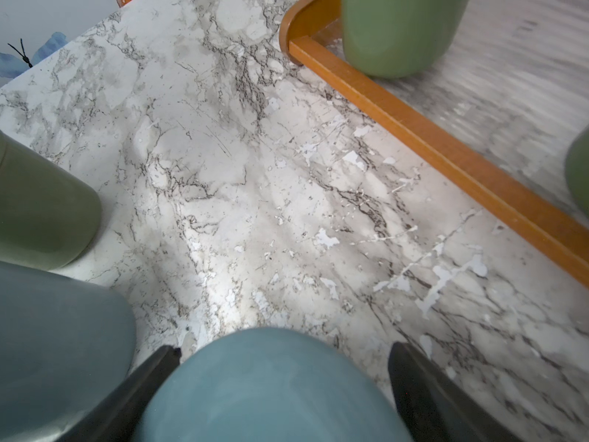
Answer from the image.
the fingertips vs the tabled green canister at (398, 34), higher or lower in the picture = Lower.
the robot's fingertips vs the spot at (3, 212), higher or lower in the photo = Lower.
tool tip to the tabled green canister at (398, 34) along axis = 11.0 centimeters.
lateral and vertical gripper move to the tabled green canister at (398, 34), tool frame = 6.3 centimeters right / 11.3 centimeters up.
